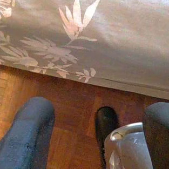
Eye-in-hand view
Between the surface at (147, 114) and the surface at (20, 4), the nearer to the camera turns out to be the surface at (147, 114).
From the look of it, the surface at (2, 80) is 696 millimetres from the camera.
Between the surface at (135, 39) and the surface at (73, 155), the lens is nearest to the surface at (135, 39).
The depth of the surface at (27, 154) is 61 millimetres.
Looking through the camera, the surface at (162, 129) is about 83 millimetres away.
Measured point to point, the surface at (2, 80) and the surface at (27, 154) are 683 millimetres apart.
